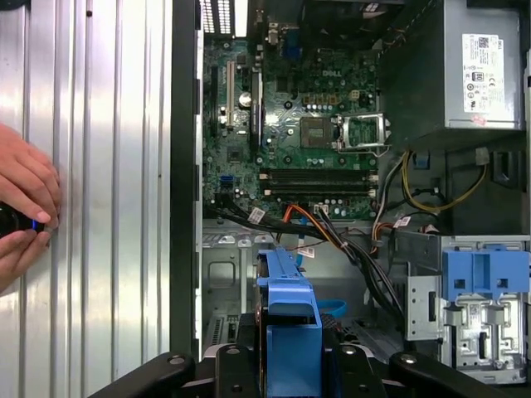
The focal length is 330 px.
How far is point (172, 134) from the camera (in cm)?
28.1
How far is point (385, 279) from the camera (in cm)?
37.1
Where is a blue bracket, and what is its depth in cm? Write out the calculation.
Position in the image: (294, 344)
Edges: (268, 324), (320, 320)
Size in pixels = sqrt((320 - 268)^2 + (324 - 320)^2) = 52 px
True size: about 2.0 cm
Depth = focal length * true size / size in pixels = 330 * 2.0 / 52 = 12.7 cm
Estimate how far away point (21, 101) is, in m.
0.44
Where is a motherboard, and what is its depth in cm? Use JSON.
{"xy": [294, 126], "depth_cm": 44.8}
